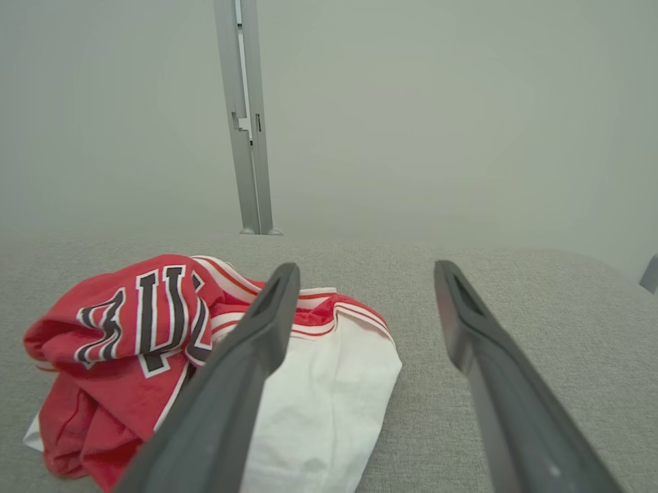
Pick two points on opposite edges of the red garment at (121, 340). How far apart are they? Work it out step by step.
Real size ~ 13.2 cm
Edges: (43, 444), (186, 256)
Size in pixels = sqrt((186 - 43)**2 + (444 - 256)**2) = 236 px
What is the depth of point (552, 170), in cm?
71.3
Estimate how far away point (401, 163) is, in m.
0.721
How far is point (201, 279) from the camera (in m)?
0.215
